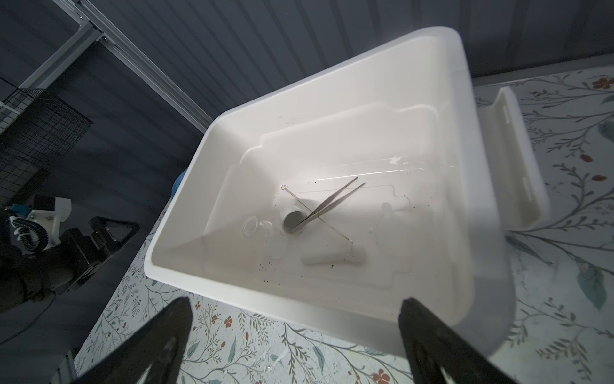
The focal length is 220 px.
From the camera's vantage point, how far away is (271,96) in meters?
0.29

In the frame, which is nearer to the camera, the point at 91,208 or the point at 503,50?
the point at 503,50

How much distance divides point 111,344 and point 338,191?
61.2 centimetres

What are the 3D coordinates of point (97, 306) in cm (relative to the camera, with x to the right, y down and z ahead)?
(-56.9, 32.3, 61.9)

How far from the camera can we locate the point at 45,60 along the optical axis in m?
0.51

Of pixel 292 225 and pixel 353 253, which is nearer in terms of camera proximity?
pixel 353 253

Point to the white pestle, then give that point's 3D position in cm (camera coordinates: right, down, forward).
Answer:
(332, 258), at (5.4, 9.9, 31.9)

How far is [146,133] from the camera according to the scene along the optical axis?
2.247 feet

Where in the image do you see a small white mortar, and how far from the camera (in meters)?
[294, 221], 0.353 meters

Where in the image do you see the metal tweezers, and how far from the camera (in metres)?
(329, 205), 0.363 metres

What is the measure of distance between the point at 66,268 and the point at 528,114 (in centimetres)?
66.9

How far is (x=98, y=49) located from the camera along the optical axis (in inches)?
22.98

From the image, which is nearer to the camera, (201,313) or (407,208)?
(407,208)

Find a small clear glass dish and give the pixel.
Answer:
(254, 227)

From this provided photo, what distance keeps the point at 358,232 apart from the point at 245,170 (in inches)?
8.31

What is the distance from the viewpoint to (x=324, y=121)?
0.960 feet

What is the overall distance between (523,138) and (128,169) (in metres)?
0.83

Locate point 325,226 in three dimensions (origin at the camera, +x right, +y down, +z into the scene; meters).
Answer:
(0.048, 0.060, 0.350)

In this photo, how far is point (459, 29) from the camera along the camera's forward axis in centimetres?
31.2

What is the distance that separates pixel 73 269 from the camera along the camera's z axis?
32.6cm

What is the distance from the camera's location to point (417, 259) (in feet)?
0.85
